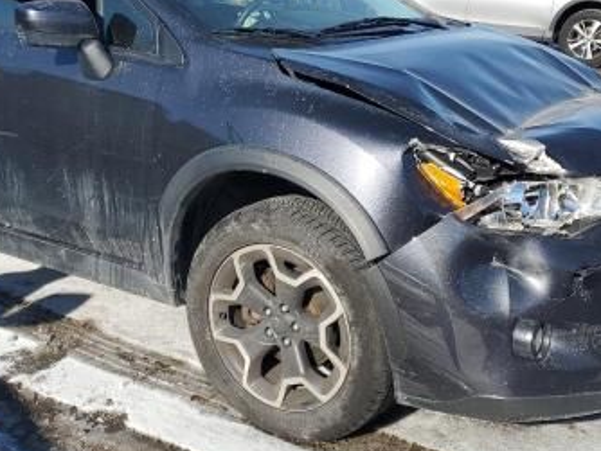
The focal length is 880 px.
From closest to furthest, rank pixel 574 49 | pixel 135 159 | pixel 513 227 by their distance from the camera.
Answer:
pixel 513 227 → pixel 135 159 → pixel 574 49

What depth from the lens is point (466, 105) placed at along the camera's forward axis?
9.28 feet

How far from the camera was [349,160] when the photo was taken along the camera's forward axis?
265cm

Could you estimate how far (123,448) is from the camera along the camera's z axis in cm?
294

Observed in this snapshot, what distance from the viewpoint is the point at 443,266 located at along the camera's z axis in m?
2.54

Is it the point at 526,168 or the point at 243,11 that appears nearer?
the point at 526,168

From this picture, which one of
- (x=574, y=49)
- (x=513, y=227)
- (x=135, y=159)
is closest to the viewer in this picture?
(x=513, y=227)

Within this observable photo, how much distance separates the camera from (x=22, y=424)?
3.04 meters

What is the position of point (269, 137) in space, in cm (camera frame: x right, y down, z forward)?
(-10, -28, 279)

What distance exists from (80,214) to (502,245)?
1648 mm

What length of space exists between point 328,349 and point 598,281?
835 millimetres

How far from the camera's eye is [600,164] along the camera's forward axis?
2.63 metres

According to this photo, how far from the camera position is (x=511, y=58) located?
3435 mm

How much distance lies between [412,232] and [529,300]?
37 cm

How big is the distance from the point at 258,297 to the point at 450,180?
782 millimetres

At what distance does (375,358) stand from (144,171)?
1058mm

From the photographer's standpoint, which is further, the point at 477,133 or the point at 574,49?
the point at 574,49

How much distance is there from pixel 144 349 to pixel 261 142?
1263 mm

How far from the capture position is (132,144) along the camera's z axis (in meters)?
3.12

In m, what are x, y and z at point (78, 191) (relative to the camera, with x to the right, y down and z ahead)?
(-0.85, -0.13, 3.33)

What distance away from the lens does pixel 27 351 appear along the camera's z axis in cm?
357

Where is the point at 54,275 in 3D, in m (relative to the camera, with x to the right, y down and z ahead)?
(-1.23, 0.25, 4.35)

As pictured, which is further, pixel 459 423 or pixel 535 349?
pixel 459 423
